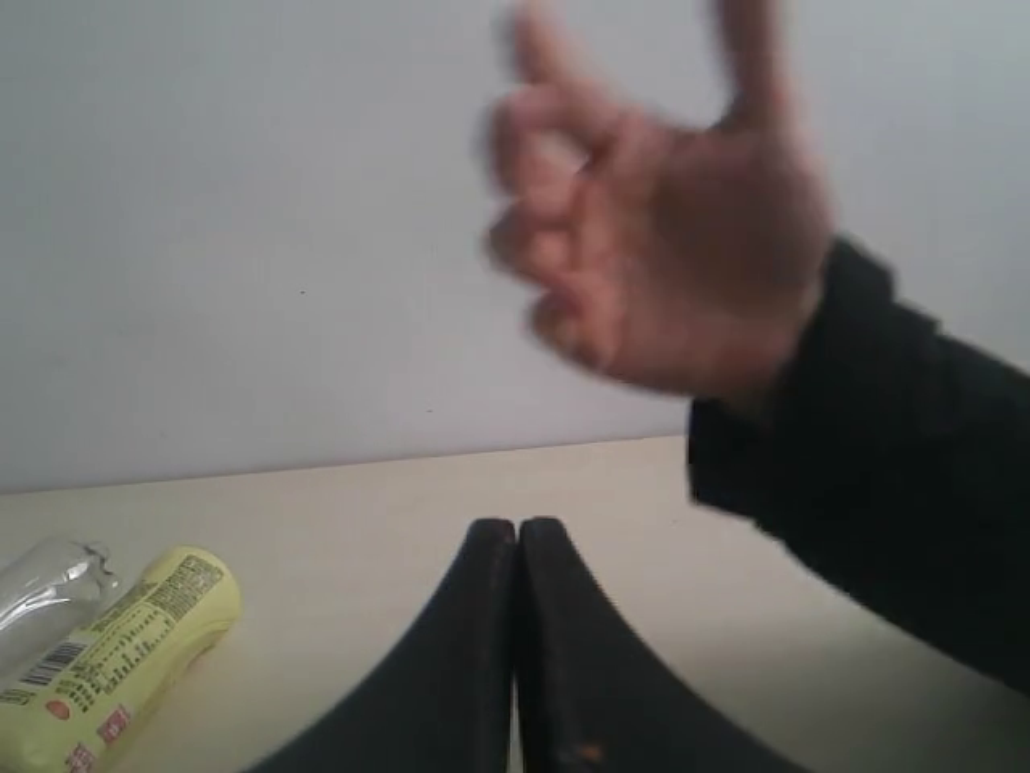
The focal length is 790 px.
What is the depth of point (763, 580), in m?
0.501
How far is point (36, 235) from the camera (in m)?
0.655
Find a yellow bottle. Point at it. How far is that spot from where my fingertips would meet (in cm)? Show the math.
Where the fingertips would meet: pixel (522, 578), depth ≈ 12.0 cm
Yellow bottle: pixel (113, 653), depth ≈ 41.2 cm
Ahead = object depth - fingertip depth = 41.2 - 12.0 = 29.2 cm
Right of the fingertips ≈ -20.7 cm
Down from the fingertips ≈ 11.9 cm
Distance = √(ahead² + right² + down²) = √(29.2² + (-20.7)² + 11.9²) = 37.7 cm
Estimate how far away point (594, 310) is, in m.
0.236
